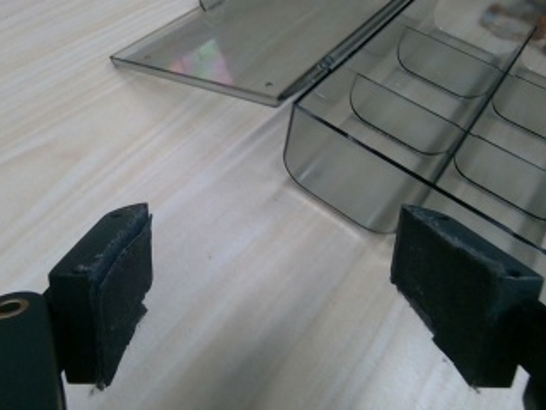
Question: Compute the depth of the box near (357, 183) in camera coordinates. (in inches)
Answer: approx. 6.5 in

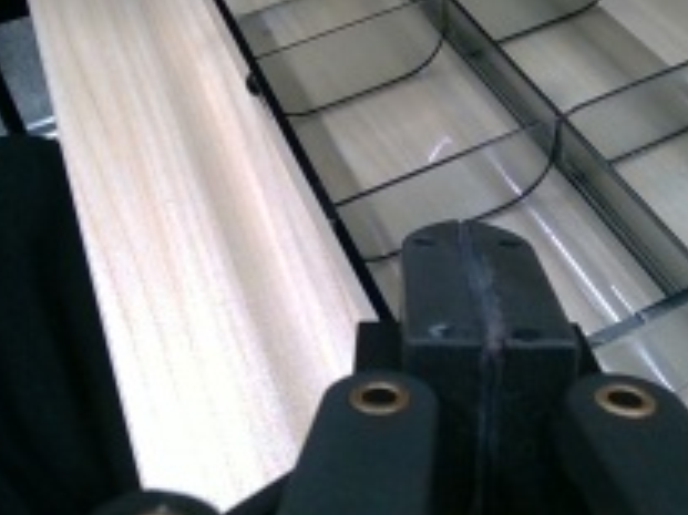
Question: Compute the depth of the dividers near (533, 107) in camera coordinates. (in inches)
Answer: approx. 7.8 in

